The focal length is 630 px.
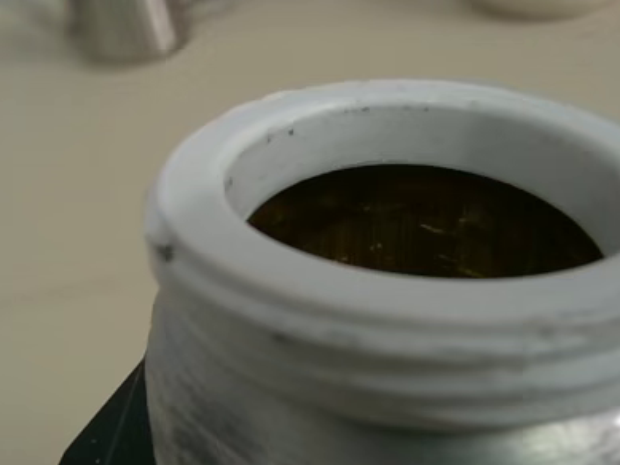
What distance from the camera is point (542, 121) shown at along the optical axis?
0.067 meters

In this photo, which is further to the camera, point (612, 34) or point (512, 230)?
point (612, 34)

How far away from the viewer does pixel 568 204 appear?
0.068 m

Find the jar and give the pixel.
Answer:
(429, 421)

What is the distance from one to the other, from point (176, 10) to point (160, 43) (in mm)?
24

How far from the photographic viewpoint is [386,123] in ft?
0.228

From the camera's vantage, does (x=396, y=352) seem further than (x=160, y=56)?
No

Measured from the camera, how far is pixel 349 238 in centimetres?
7.8

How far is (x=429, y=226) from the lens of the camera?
78mm

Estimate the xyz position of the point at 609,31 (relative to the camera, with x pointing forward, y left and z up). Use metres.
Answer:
(0.393, -0.184, 0.124)

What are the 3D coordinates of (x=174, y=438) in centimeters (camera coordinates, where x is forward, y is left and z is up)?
(5.9, 1.3, -2.0)

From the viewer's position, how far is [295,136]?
0.221 feet

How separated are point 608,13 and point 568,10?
0.106ft

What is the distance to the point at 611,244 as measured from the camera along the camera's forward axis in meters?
0.063

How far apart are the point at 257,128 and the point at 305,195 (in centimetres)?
1.1

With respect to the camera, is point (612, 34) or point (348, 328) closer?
point (348, 328)

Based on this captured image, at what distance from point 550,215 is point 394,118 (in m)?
0.020

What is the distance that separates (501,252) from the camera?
75 mm
